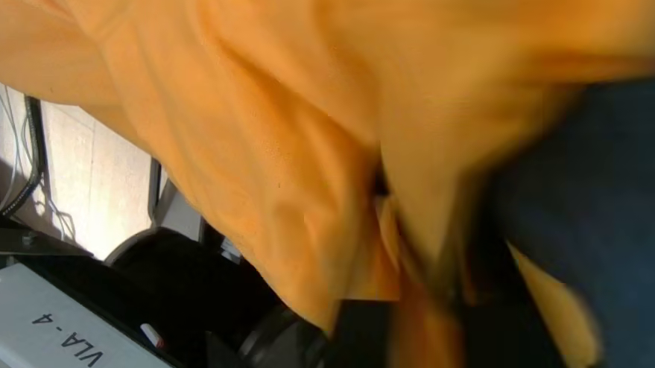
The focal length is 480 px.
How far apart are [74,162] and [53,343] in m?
1.085

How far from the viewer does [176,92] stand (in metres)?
0.126

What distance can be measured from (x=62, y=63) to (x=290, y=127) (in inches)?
5.13

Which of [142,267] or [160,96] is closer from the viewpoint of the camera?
[160,96]

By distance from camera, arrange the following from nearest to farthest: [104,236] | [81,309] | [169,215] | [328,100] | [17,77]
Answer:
[328,100] < [17,77] < [81,309] < [169,215] < [104,236]

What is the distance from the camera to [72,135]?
1274 millimetres

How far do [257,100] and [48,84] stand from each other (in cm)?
14.1

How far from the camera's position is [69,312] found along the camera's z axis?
0.362m

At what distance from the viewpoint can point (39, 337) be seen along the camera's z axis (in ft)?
1.107

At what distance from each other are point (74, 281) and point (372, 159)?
1.172ft

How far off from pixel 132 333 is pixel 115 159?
3.104 feet

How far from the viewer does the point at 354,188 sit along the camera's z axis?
4.15 inches

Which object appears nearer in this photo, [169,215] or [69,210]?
[169,215]

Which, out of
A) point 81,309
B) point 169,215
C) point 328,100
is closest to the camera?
point 328,100

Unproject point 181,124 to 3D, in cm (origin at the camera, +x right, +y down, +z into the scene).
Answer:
(-3.8, -1.6, 12.9)

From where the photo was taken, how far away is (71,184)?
1.337 metres

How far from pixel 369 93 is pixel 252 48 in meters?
0.029

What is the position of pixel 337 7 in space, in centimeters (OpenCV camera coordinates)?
(0.2, -3.6, 9.7)

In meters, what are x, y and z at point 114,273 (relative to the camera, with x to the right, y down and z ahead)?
(-0.171, 0.072, 0.408)

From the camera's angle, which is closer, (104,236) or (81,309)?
(81,309)

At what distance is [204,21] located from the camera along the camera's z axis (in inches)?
4.51

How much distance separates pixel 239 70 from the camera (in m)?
0.111

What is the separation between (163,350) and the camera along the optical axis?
0.345 metres
